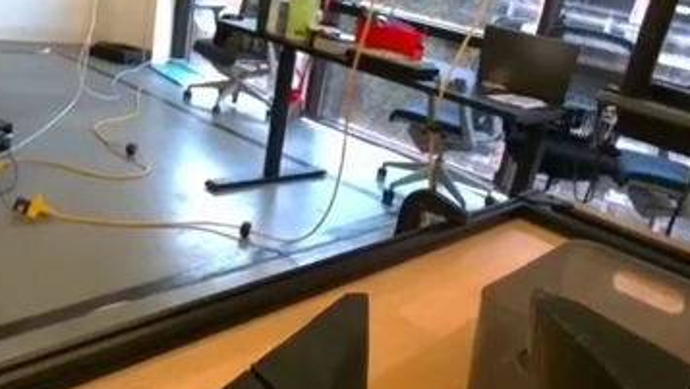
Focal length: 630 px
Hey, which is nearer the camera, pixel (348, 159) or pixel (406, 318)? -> Pixel (406, 318).
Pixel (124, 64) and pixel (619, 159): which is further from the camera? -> Pixel (124, 64).
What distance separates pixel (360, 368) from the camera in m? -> 0.09 m.
